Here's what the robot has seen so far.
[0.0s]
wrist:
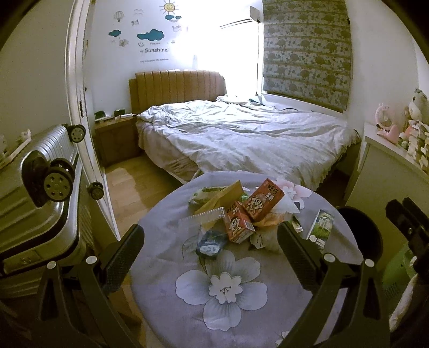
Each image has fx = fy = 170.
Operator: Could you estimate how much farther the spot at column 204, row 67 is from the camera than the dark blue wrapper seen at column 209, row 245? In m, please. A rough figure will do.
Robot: Around 2.00m
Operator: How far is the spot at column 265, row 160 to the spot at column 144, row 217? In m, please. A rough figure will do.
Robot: Around 0.62m
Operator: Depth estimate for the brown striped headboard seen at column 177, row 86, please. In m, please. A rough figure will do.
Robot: Around 2.11m
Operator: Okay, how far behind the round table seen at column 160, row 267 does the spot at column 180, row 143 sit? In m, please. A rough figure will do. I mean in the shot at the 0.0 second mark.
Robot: Around 0.84m
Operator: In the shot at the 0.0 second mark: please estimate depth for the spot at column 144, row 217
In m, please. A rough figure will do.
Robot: Around 0.39m
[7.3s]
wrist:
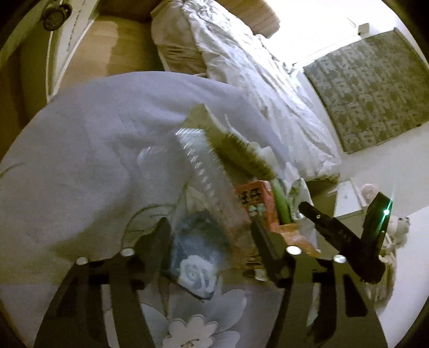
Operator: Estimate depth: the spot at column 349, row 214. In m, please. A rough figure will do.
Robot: Around 0.54m
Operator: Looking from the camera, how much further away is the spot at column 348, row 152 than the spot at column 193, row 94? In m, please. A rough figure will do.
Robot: Around 1.12m
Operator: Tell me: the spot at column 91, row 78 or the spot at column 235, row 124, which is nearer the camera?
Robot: The spot at column 235, row 124
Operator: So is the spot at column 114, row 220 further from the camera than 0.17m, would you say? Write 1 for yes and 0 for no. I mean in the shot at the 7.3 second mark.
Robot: 0
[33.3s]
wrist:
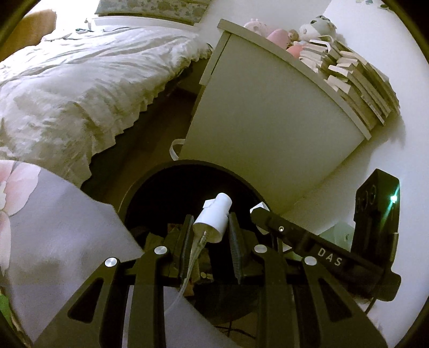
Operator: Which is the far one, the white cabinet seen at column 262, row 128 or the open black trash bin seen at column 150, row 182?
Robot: The white cabinet
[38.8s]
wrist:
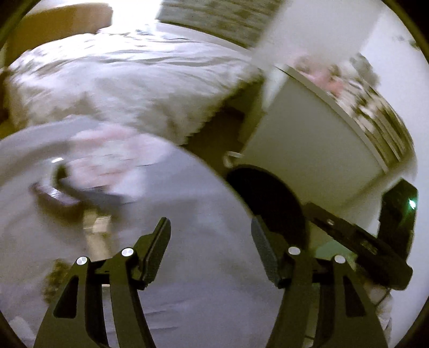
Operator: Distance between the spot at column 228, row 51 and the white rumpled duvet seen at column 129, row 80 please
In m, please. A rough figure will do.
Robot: Around 1.10m
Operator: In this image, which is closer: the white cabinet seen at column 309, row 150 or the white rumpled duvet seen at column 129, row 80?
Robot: The white rumpled duvet
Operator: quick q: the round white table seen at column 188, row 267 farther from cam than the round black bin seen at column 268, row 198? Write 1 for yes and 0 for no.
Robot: 0
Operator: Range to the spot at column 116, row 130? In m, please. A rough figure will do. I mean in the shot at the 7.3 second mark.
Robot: Around 0.11m
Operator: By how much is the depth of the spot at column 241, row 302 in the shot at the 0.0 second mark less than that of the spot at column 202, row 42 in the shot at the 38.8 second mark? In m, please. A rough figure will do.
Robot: 0.95m
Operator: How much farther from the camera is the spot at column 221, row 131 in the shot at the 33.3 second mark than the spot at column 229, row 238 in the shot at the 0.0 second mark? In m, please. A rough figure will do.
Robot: 0.13m
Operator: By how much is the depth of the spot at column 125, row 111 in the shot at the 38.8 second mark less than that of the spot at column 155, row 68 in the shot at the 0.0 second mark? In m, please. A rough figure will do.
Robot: 1.53m
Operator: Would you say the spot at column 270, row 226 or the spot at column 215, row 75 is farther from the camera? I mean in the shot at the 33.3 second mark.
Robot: The spot at column 215, row 75
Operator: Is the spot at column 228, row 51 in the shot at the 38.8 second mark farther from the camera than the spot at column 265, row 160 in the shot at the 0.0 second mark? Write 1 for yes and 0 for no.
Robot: 1
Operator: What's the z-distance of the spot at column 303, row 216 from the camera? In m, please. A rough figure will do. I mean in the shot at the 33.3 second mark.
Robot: Around 0.63m
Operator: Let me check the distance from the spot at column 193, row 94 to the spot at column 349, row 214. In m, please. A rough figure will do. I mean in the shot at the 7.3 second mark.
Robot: Around 0.79m
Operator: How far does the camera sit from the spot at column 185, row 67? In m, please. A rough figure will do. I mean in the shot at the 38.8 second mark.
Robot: Around 0.81m
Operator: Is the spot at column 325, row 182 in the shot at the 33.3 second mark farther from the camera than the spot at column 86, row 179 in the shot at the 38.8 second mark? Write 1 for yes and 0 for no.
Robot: 1
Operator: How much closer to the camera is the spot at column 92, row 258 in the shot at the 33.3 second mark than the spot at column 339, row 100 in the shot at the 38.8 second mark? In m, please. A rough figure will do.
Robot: 0.50m
